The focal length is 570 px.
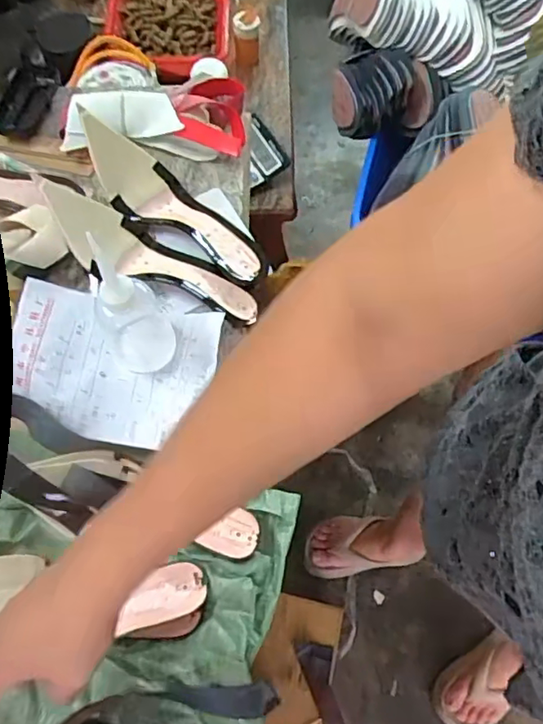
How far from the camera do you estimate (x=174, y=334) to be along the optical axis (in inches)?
23.51

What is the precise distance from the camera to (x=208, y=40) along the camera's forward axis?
1105mm

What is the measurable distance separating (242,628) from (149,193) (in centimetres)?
45.4

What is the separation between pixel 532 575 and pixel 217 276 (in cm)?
41.4

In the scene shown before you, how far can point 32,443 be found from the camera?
0.541 metres

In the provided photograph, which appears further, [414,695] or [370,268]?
[414,695]

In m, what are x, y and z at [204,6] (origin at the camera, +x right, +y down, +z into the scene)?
(-0.135, -0.714, 1.160)

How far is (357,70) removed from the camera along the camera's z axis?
84.9 cm

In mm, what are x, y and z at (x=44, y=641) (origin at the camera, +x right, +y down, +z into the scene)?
(-132, 163, 334)

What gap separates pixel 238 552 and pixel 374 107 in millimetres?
652

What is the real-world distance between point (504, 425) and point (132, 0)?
111.9 cm

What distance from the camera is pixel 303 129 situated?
1.664m

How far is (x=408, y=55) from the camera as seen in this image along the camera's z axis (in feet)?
2.735

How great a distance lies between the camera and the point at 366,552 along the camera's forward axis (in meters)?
1.142

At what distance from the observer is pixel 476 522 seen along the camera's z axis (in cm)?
47.9

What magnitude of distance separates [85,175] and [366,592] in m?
0.977

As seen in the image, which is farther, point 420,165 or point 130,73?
point 130,73

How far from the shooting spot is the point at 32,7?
1860 mm

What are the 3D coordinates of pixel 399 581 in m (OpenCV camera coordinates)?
(0.272, 0.467, 1.215)

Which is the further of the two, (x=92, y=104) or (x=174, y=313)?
(x=92, y=104)

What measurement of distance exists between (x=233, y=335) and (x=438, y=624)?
90.4 centimetres

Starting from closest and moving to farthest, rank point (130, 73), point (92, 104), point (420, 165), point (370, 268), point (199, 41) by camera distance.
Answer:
point (370, 268)
point (92, 104)
point (420, 165)
point (130, 73)
point (199, 41)

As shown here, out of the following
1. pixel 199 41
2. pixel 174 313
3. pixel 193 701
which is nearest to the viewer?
pixel 193 701
